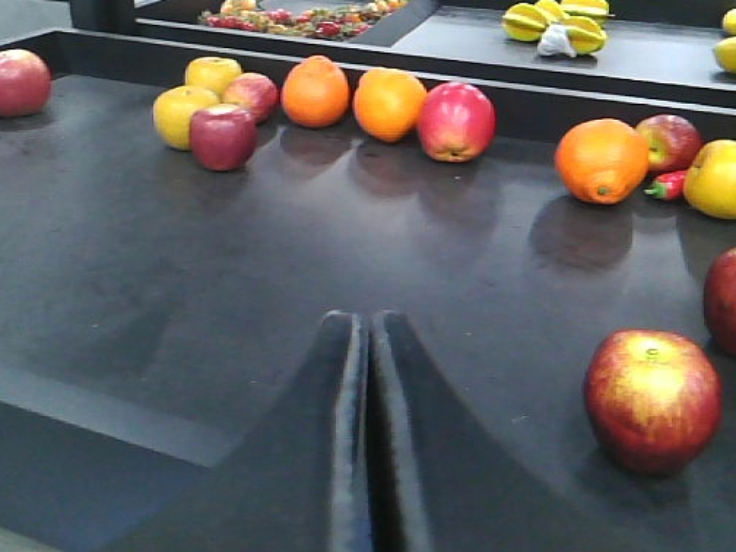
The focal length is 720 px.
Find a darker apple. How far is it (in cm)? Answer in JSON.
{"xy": [12, 81], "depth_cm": 95.4}
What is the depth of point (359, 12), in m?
1.574
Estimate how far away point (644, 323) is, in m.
0.590
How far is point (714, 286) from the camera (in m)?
0.543
